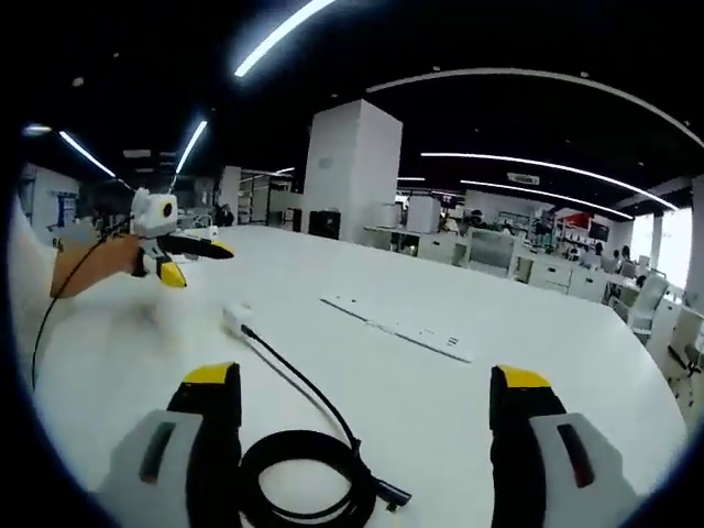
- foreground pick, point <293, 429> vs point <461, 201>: Point <293, 429>
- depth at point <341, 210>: 10 ft
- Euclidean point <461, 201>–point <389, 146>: 9 ft
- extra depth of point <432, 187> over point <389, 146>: 7 ft
